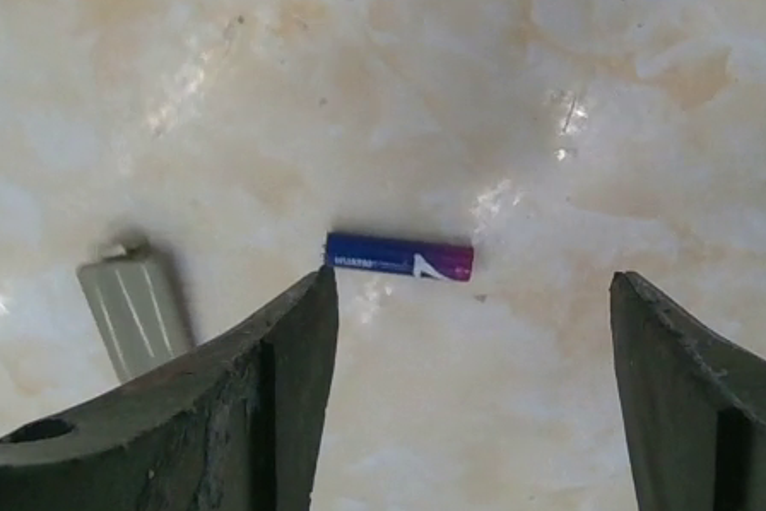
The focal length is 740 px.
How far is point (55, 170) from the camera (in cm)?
20.6
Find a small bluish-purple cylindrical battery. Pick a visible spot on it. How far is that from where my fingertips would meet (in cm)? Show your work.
Where the fingertips would meet: pixel (473, 287), depth ≈ 14.9 cm
Small bluish-purple cylindrical battery: pixel (404, 257), depth ≈ 21.8 cm
Forward = object depth - fingertip depth = 21.8 - 14.9 = 6.9 cm
Right of the fingertips ≈ -2.2 cm
Down from the fingertips ≈ 0.1 cm
Total distance = sqrt(forward^2 + right^2 + down^2) = sqrt(6.9^2 + (-2.2)^2 + 0.1^2) = 7.2 cm
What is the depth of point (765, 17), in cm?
20.8
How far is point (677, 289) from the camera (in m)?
0.234
